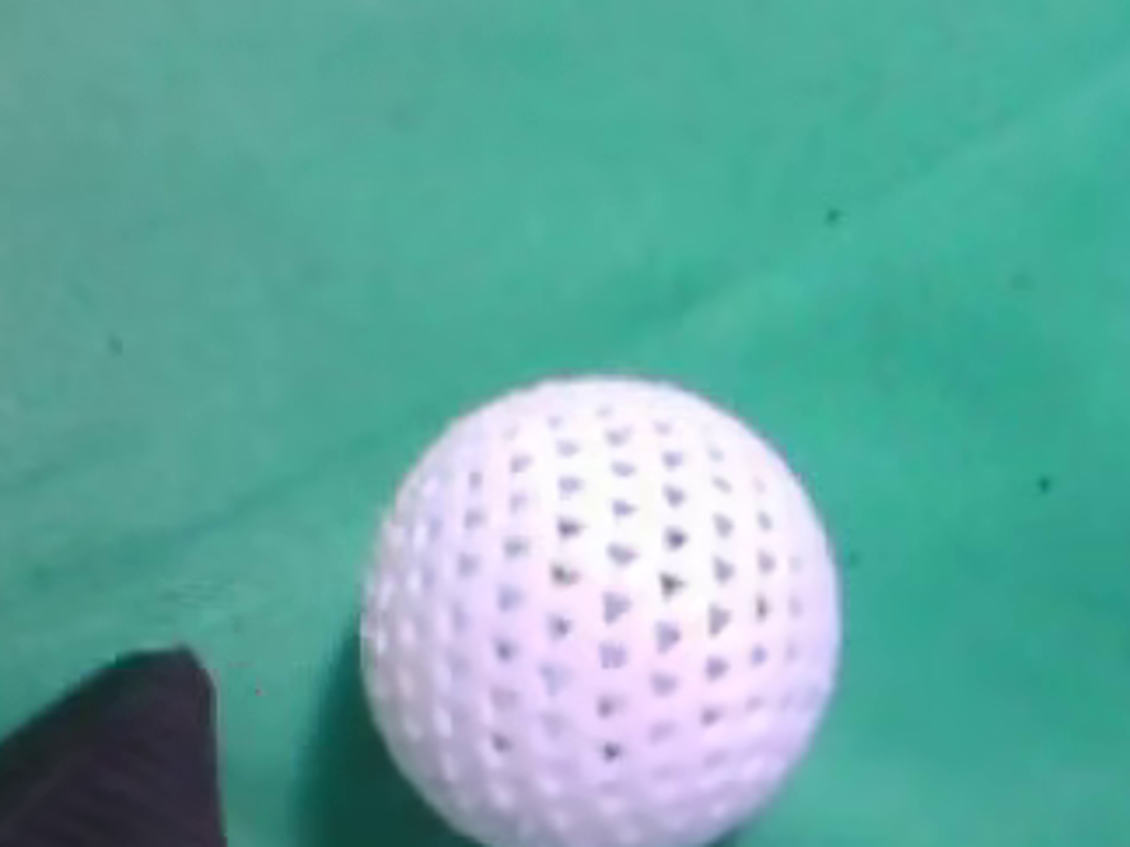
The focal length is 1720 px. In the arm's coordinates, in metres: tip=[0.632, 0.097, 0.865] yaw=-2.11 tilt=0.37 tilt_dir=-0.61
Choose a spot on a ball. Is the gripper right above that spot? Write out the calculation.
Ball: at (603, 624)
Going straight down, the gripper lands at: (797, 652)
Error right in the image ≈ -0.015 m
Error up in the image ≈ 0.010 m
Image right, in the arm's axes = (cos(yaw), sin(yaw)) = (cos(-2.11), sin(-2.11)) = (-0.513, -0.858)
Image up, in the arm's axes = (-sin(yaw), cos(yaw)) = (0.858, -0.513)
Move = error right × image right + error up × image up = -0.015 × (-0.513, -0.858) + 0.010 × (0.858, -0.513) = (0.016, 0.008) m
New position = tip + move = (0.632, 0.097) + (0.016, 0.008) = (0.648, 0.105) m
Distance to move = √(0.016² + 0.008²) = 0.018 m
Lined up (within 0.02 m)? 0.018 < 0.02, so yes
